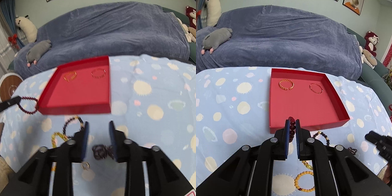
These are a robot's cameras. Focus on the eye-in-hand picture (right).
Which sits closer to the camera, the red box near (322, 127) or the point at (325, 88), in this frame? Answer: That would be the red box near (322, 127).
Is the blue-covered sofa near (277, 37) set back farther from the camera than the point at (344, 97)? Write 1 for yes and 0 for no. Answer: 1
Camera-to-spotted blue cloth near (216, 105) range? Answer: It's about 0.236 m away.
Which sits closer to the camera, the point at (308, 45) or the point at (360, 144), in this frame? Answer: Should be the point at (360, 144).
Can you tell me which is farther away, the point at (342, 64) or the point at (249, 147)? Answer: It's the point at (342, 64).
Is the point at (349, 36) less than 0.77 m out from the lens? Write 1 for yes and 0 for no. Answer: 0
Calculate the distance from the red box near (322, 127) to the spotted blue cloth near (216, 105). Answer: About 0.348 m.
